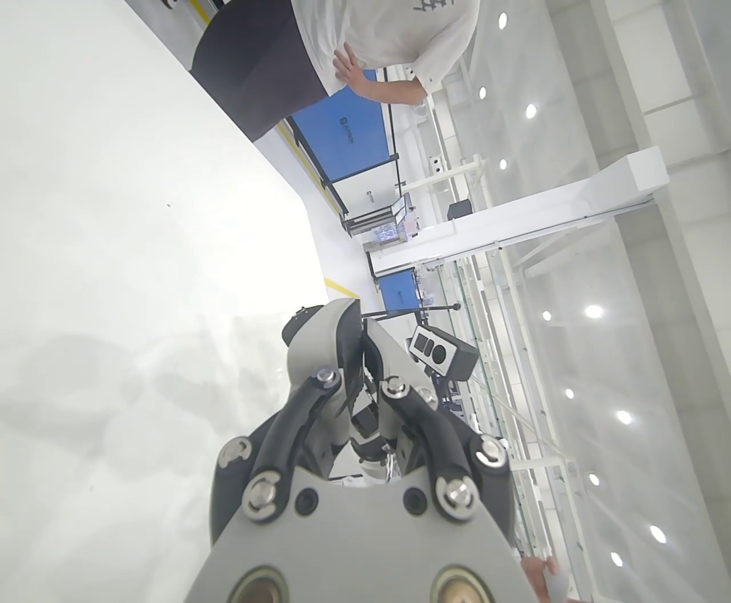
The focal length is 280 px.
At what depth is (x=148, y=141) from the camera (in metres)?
0.256

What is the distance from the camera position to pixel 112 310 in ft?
0.631

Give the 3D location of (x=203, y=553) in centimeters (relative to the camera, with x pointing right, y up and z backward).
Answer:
(-12.5, -19.9, -21.1)

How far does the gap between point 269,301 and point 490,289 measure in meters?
4.876

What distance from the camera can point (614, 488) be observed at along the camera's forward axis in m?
3.014

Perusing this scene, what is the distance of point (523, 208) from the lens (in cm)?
264.3

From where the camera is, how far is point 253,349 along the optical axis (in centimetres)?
35.7

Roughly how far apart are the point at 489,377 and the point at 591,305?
224.4 cm

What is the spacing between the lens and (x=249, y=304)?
37.4cm

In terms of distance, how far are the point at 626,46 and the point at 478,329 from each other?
12.489 feet

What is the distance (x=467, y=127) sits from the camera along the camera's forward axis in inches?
166.95

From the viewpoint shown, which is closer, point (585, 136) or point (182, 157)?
point (182, 157)

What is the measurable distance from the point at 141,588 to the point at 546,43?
4.405 metres

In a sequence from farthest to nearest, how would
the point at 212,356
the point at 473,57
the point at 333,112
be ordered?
the point at 473,57
the point at 333,112
the point at 212,356

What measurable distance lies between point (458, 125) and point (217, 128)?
515.3cm

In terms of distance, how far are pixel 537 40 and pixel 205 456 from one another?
4.446m

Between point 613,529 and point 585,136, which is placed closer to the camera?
point 585,136

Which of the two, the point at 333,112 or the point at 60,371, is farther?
the point at 333,112

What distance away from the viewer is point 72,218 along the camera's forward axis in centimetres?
17.7

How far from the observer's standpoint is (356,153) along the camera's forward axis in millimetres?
2607

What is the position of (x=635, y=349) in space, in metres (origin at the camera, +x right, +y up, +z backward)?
(2.760, -0.338, -2.470)

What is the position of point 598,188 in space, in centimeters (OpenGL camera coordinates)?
(201.1, 103.8, -209.2)

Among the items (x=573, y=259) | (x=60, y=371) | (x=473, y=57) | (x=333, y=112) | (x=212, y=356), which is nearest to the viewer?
(x=60, y=371)
